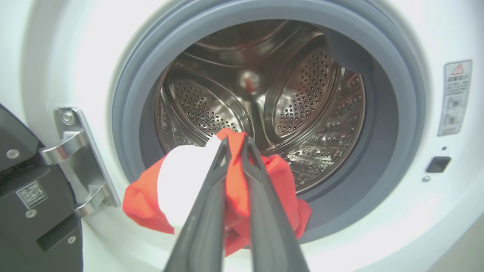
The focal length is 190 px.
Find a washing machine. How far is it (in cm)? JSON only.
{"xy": [387, 146], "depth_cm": 21.3}
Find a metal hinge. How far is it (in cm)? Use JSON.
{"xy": [76, 151], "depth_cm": 20.0}
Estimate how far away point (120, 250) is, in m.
0.268
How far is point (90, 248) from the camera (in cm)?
26.8
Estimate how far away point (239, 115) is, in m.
0.594
